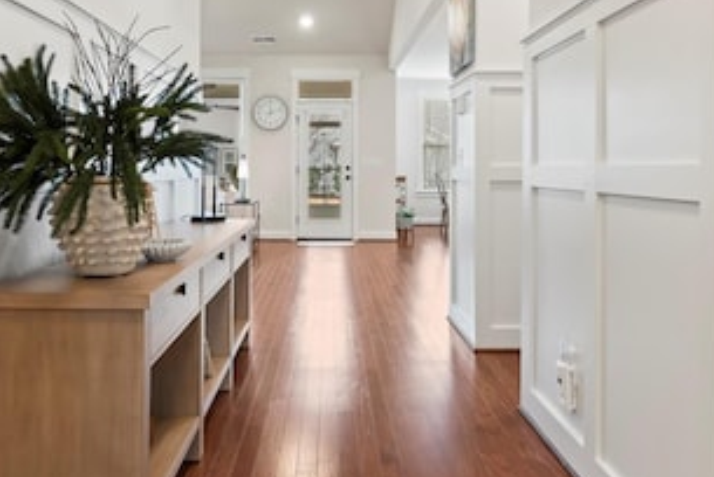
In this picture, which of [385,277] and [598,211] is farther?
[385,277]

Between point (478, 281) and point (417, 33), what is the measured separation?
4140mm

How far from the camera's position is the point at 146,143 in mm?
1654

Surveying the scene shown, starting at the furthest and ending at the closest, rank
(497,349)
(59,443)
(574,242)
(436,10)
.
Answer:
(436,10) > (497,349) > (574,242) > (59,443)

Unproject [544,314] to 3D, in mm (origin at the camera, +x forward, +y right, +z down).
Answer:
(2551, 685, 267)

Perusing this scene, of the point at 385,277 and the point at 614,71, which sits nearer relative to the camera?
the point at 614,71

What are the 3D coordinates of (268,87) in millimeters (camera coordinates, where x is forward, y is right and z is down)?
(8852, -1204, -2054)

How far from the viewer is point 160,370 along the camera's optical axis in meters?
2.34

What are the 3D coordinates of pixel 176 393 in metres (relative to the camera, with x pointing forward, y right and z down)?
(2.29, -0.60, 0.51)

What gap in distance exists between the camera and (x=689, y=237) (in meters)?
1.54

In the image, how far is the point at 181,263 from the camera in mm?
1959

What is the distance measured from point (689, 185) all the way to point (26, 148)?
1.46 m

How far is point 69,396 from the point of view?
1.52 m

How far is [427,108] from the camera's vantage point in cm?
1061

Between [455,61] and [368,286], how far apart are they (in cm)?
208

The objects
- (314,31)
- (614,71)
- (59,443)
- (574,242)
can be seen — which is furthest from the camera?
(314,31)

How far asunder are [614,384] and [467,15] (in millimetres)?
2592

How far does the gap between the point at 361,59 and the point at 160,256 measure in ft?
23.9

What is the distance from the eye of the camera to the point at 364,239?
897 cm

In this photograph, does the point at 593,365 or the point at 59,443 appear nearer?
the point at 59,443

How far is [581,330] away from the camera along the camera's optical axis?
2.19m

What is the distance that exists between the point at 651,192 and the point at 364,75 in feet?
24.6

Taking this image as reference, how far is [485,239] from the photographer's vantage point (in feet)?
12.2
